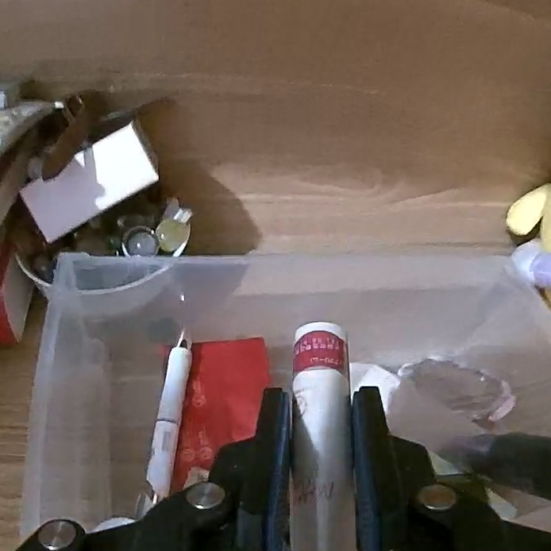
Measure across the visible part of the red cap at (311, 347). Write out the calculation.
Actual size: about 1.4 cm
Endpoints: (292, 348), (346, 347)
Size in the image = sqrt((346 - 292)^2 + (348 - 347)^2) = 54 px
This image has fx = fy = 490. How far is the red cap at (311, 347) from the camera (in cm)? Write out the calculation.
Depth = focal length * actual size / size in the image = 490 * 1.4 / 54 = 12.7 cm
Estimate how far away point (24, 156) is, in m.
0.227
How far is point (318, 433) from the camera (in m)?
0.111
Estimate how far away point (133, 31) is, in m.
0.249
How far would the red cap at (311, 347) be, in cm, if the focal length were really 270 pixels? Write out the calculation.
Depth = focal length * actual size / size in the image = 270 * 1.4 / 54 = 7.0 cm
